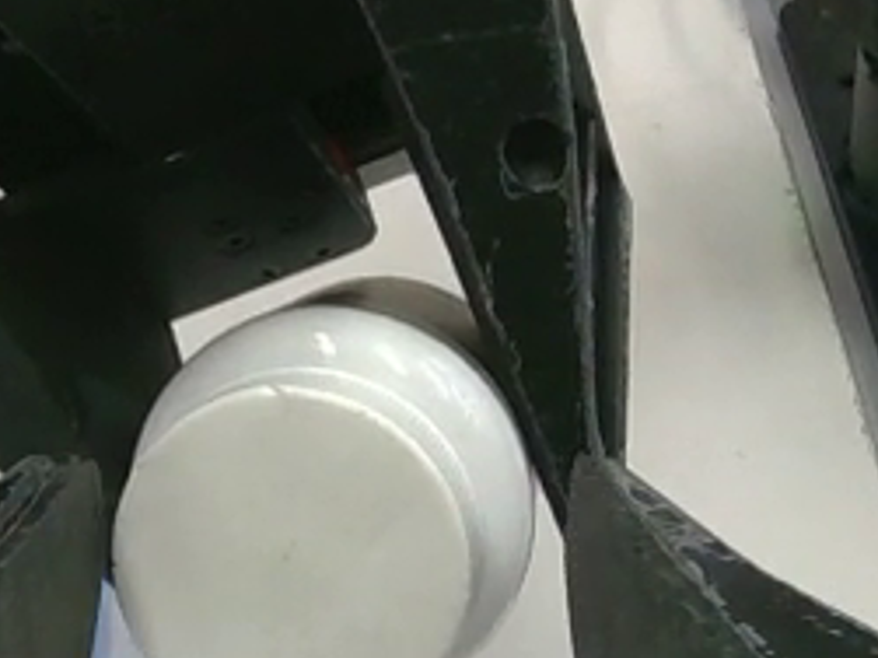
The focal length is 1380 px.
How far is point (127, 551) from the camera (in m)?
0.14
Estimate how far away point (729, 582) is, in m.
0.11
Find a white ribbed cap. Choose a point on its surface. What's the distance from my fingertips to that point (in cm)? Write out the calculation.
Where the fingertips would meet: at (327, 495), depth ≈ 14.9 cm
White ribbed cap: at (327, 516), depth ≈ 13.8 cm
Ahead = object depth - fingertip depth = 13.8 - 14.9 = -1.1 cm
Right of the fingertips ≈ 0.0 cm
Down from the fingertips ≈ 0.1 cm
Distance = √(ahead² + right² + down²) = √((-1.1)² + 0.0² + 0.1²) = 1.1 cm
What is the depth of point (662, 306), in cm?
43.8
